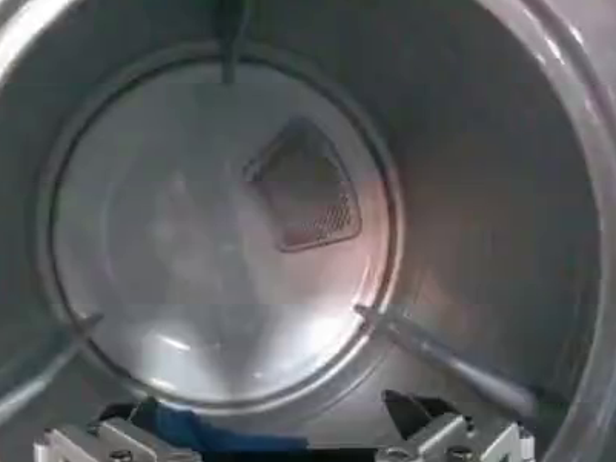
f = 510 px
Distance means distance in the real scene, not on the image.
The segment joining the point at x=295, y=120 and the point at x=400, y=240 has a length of 28.6 cm.
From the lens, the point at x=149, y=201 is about 90.7 cm away.
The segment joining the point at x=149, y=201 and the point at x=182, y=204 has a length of 5.9 cm.
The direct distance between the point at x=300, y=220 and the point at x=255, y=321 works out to 21.2 cm.
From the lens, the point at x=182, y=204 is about 92.3 cm away.
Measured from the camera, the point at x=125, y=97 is 84.7 cm away.
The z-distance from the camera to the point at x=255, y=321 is 96.6 cm.
